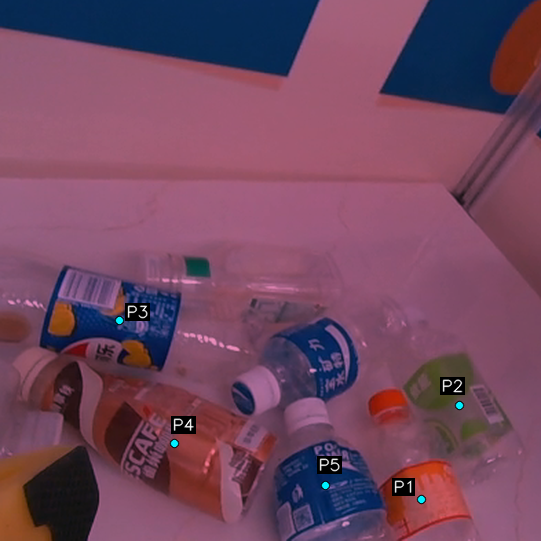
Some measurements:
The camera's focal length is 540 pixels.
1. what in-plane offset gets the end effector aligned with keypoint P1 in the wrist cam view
right: 0.042 meters / down: 0.215 meters
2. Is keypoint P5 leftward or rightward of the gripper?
left
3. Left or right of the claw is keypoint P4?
left
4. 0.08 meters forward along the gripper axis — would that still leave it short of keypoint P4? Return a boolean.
true
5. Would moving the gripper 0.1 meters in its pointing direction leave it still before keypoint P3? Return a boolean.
true
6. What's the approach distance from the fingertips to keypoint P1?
about 0.184 meters
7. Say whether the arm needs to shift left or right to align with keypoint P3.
left
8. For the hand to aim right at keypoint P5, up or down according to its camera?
down
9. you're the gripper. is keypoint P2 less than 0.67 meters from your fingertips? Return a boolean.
true
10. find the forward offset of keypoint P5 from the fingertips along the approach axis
about 0.165 meters
